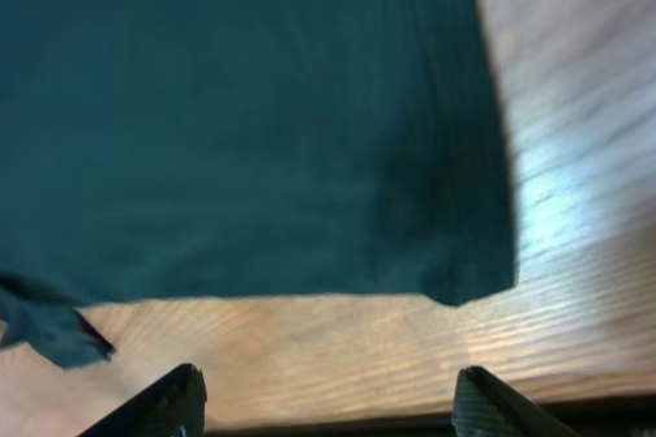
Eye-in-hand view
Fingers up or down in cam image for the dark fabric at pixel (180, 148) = Up
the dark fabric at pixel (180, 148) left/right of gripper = Left
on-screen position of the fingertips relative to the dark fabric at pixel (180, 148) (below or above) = Below
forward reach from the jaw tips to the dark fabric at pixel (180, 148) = 140 millimeters
